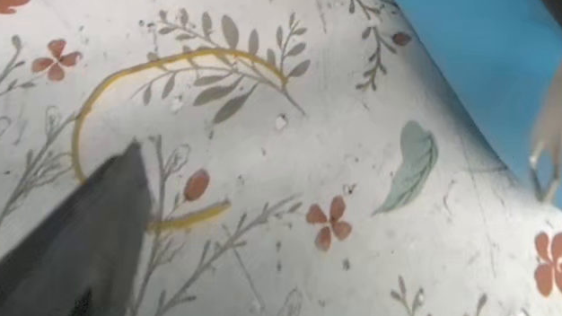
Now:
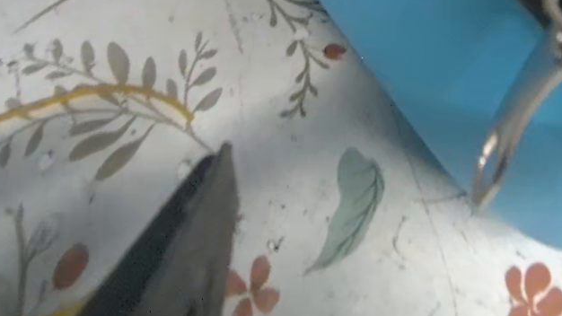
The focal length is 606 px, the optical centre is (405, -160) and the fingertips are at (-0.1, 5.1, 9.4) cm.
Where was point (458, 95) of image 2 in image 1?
[505, 88]
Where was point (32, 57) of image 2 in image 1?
[165, 21]
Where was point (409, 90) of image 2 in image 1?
[465, 79]
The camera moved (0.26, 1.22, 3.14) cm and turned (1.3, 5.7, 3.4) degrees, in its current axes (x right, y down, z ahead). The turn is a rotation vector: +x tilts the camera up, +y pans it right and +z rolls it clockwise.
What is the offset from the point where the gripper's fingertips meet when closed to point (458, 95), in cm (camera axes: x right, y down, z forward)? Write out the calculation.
Match in image 1: (505, 88)
Lens distortion: small
Corrected for the turn = (505, 88) rotated by (-1.3, -5.7, -3.4) degrees = (459, 96)
Shift in x = 459 − 458 = 1 px, too small to triangulate
Depth by eye ≈ 12.5 cm
Right of the camera ≈ 1.1 cm
Down from the camera ≈ 4.9 cm
Offset = (right, down, depth) − fingertips = (1.1, 4.9, 12.5) − (-0.1, 5.1, 9.4) = (1.2, -0.2, 3.1) cm
Would closing now pinch that exact spot? no
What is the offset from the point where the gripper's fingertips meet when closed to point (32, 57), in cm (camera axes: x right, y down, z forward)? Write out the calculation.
Match in image 1: (165, 21)
Lens distortion: small
Corrected for the turn = (165, 21) rotated by (-1.3, -5.7, -3.4) degrees = (102, 61)
Shift in x = 102 − 32 = 70 px
Pixels from centre = 102 − 405 = -303 px
Depth = (focal length × move right − pixels from centre × move ahead) ÷ shift = (606 × 0.26 − (-303) × 3.14) ÷ 70 = (157.56 − (-951.42)) ÷ 70 = 1108.98 ÷ 70 = 15.8 cm
Right of the camera ≈ -9.7 cm
Down from the camera ≈ 5.3 cm
Offset = (right, down, depth) − fingertips = (-9.7, 5.3, 15.8) − (-0.1, 5.1, 9.4) = (-9.6, 0.2, 6.4) cm
Would closing now pinch that exact spot? no
